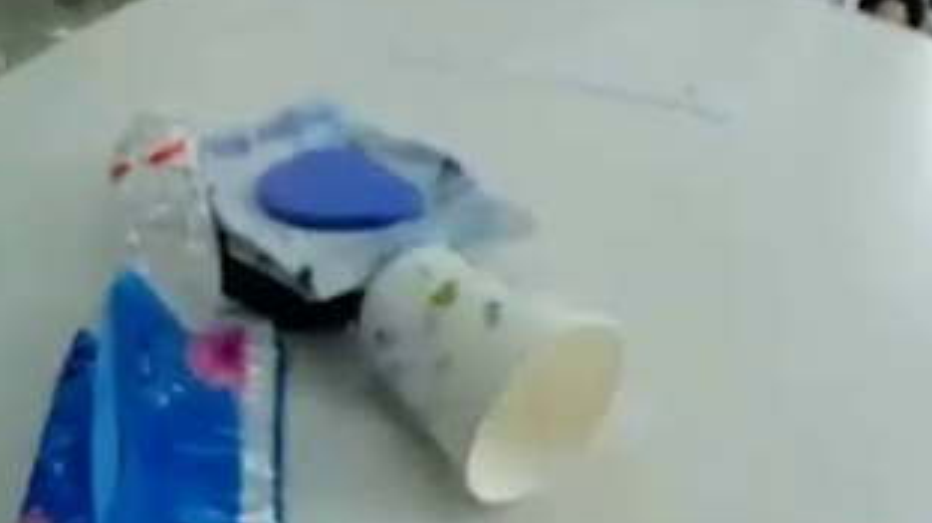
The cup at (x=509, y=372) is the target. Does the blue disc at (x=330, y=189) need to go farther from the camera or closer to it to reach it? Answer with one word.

closer

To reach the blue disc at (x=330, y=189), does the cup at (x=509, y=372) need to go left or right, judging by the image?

left

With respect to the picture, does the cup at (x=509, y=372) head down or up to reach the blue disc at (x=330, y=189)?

up

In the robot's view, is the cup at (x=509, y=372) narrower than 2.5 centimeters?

no

